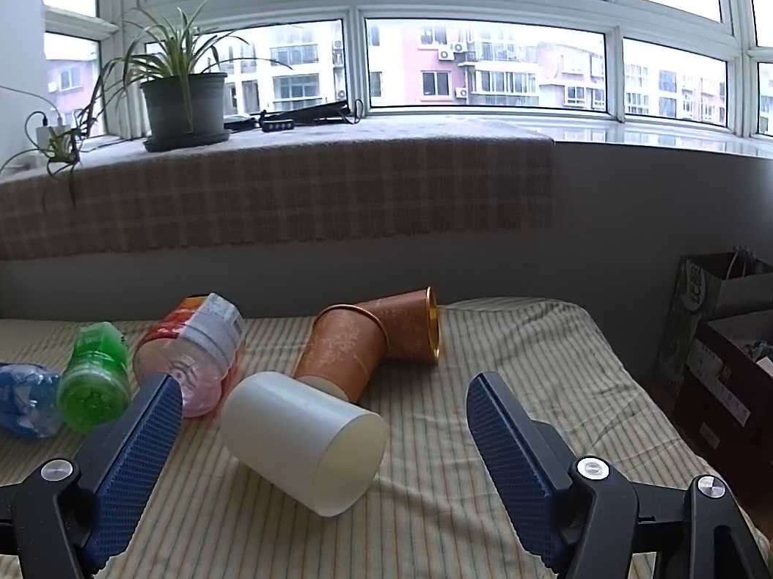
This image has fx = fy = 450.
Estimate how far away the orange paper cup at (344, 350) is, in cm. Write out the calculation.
Actual size ≈ 6.0 cm
Endpoints: (310, 336), (378, 365)
Apparent size = √((378 − 310)² + (365 − 336)²) = 74 px
Depth = focal length × actual size ÷ apparent size = 450 × 6.0 ÷ 74 = 36.5 cm
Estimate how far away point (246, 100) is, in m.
1.30
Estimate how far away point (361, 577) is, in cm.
20.9
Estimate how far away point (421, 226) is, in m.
0.59
